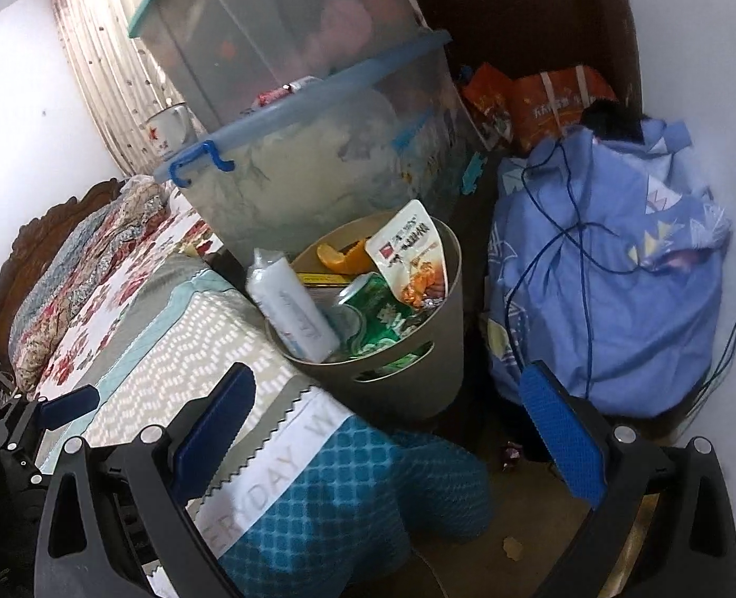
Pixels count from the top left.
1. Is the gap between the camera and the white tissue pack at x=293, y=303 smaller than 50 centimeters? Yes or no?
Yes
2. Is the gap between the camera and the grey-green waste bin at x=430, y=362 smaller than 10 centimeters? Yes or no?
No
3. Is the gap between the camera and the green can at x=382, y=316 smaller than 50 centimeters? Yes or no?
Yes
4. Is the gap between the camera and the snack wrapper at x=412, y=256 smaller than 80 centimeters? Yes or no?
Yes
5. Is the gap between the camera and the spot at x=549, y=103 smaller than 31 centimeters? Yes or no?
No
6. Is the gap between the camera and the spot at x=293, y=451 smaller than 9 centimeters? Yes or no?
No
